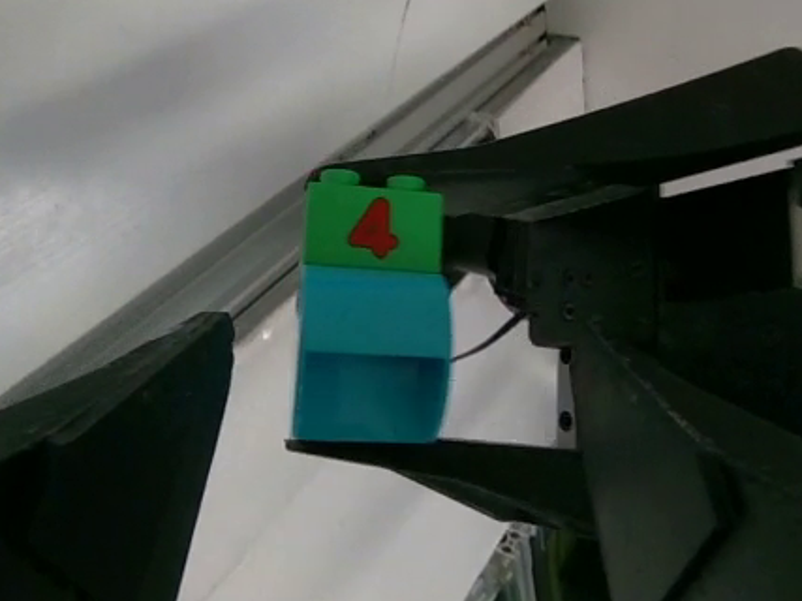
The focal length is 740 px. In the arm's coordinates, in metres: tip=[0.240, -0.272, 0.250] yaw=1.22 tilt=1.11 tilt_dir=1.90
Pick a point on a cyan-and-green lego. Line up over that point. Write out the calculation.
Cyan-and-green lego: at (372, 339)
Spot straight below the gripper: (350, 320)
Offset right in the image ≈ 0.003 m
Offset up in the image ≈ -0.004 m
Image right, in the arm's axes = (cos(yaw), sin(yaw)) = (cos(1.22), sin(1.22)) = (0.344, 0.939)
Image up, in the arm's axes = (-sin(yaw), cos(yaw)) = (-0.939, 0.344)
Move = offset right × image right + offset up × image up = 0.003 × (0.344, 0.939) + (-0.004) × (-0.939, 0.344) = (0.005, 0.001) m
Target = tip + move = (0.240, -0.272) + (0.005, 0.001) = (0.245, -0.271) m
Length of the move = √(0.005² + 0.001²) = 0.005 m
Lined up before the move (within 0.02 m)? 0.005 < 0.02, so yes
